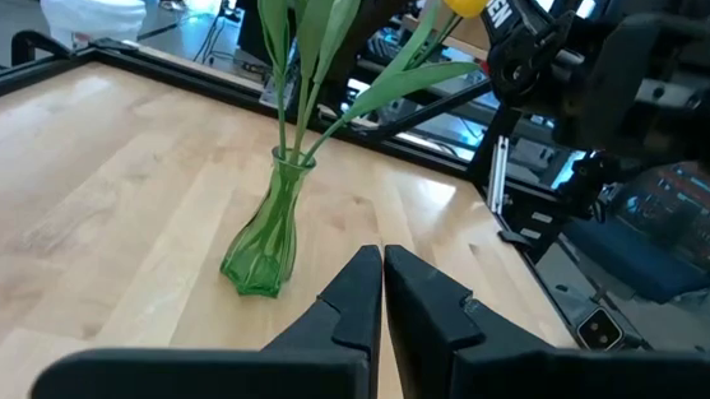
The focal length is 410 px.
which nearer pixel <57, 246> vs pixel <453, 232> ... pixel <57, 246>
closer one (pixel <422, 291>, pixel <10, 152>) ... pixel <422, 291>
pixel <569, 17> z-depth ... 0.309m
